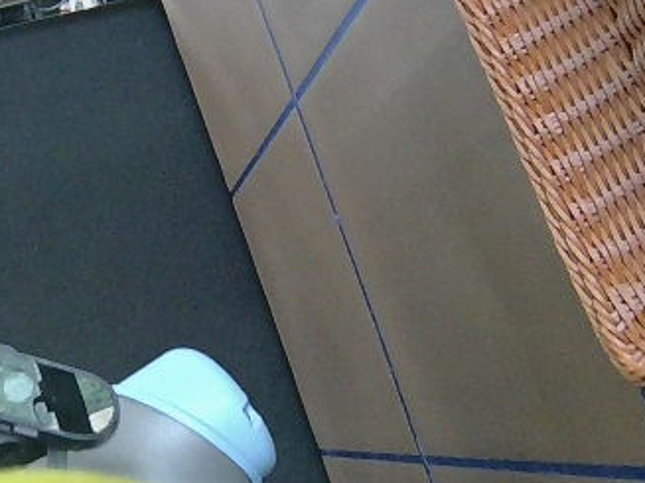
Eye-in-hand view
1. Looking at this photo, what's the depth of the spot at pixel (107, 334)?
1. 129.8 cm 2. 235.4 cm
1
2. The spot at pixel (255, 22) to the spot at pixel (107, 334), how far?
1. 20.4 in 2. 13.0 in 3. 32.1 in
1
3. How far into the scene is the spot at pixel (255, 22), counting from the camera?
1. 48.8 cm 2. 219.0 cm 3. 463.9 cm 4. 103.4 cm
4
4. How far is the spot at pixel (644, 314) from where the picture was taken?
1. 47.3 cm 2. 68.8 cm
1
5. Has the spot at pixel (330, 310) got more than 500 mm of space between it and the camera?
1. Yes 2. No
1
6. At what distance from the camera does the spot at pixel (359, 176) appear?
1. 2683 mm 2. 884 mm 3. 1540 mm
2
